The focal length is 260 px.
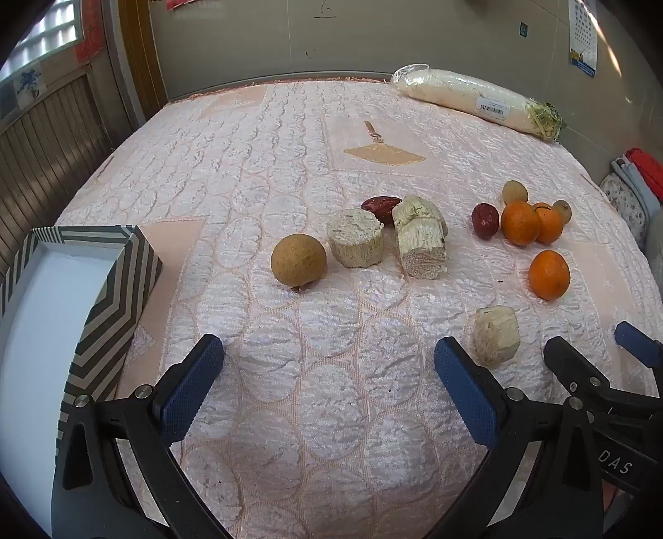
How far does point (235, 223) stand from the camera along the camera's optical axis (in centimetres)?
16.3

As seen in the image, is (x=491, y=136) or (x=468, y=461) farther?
(x=491, y=136)

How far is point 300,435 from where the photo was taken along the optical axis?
89 mm

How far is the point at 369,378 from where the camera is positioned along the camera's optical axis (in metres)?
0.105

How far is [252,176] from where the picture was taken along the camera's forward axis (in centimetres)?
19.5

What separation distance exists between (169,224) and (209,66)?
61.8 centimetres

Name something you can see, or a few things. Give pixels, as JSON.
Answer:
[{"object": "striped box", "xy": [104, 290]}]

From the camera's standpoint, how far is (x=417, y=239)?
12.1cm

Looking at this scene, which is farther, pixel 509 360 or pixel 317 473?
pixel 509 360

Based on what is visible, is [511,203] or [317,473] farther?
[511,203]

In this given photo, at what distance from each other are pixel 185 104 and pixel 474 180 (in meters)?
0.535

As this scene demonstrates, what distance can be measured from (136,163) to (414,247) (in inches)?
13.29

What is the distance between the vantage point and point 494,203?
17.9 cm

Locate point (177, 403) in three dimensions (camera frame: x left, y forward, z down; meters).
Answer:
(0.049, 0.065, 0.043)

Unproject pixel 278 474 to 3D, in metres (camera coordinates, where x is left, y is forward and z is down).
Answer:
(0.020, 0.078, 0.083)

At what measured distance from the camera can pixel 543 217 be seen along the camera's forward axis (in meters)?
0.139

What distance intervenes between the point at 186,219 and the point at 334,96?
304mm

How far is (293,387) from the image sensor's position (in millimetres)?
103
